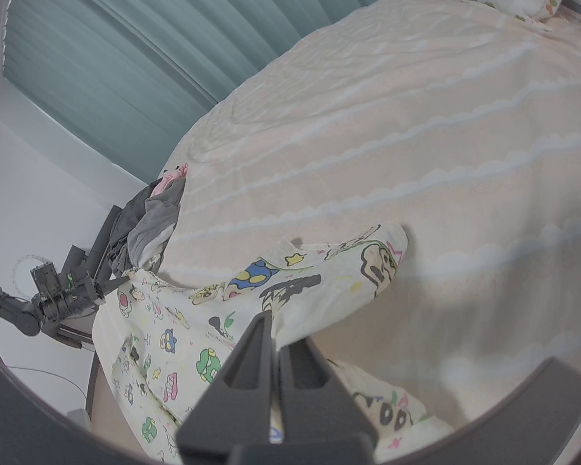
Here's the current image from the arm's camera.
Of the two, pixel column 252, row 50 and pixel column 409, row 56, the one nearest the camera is pixel column 409, row 56.
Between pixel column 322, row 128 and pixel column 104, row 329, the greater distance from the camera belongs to pixel column 104, row 329.
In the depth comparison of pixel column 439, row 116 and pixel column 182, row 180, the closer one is pixel column 439, row 116.
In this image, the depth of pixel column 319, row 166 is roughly 25.9cm.
